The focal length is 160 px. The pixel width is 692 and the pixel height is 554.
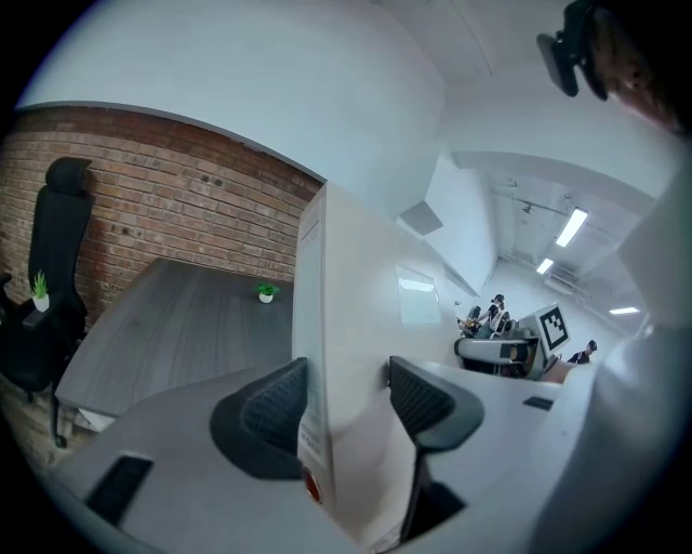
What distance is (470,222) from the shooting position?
1.927 metres

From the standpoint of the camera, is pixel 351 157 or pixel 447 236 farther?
pixel 447 236

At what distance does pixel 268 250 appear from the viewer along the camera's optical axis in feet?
2.940

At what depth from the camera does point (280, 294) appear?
837 millimetres

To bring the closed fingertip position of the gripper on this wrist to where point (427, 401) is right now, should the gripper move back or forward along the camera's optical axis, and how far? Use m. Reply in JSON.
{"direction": "back", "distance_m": 0.056}

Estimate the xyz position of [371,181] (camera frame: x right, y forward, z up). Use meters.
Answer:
(0.158, 0.912, 0.598)

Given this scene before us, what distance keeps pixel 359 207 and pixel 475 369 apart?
10.18 inches

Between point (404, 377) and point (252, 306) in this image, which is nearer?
point (404, 377)

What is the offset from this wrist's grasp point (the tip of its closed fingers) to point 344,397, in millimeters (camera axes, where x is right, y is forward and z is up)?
(-9, -33, -11)

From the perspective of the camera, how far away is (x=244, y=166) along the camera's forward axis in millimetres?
646

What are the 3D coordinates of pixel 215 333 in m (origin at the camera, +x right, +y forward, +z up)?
(-0.396, 0.407, -0.169)

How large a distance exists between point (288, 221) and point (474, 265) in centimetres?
330.6

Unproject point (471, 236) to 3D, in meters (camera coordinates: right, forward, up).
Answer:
(1.944, 2.112, 0.647)

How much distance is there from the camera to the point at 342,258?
0.339ft

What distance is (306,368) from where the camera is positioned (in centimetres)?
8.6

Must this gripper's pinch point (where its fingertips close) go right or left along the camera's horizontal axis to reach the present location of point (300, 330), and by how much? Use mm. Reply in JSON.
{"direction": "left", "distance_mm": 37}

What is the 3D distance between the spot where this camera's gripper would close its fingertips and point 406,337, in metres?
0.039

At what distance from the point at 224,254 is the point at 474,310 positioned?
19.842 feet

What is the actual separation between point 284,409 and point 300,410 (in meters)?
0.018

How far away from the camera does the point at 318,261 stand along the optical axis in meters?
0.099

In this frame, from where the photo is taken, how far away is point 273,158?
700 mm

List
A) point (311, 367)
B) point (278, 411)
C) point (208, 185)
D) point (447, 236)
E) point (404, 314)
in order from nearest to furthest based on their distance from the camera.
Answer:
point (278, 411) < point (311, 367) < point (404, 314) < point (208, 185) < point (447, 236)

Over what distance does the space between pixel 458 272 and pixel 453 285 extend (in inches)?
22.10

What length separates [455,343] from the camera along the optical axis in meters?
0.160

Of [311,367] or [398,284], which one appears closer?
[311,367]

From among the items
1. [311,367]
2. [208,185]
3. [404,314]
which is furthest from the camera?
[208,185]

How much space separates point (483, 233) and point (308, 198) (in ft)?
10.358
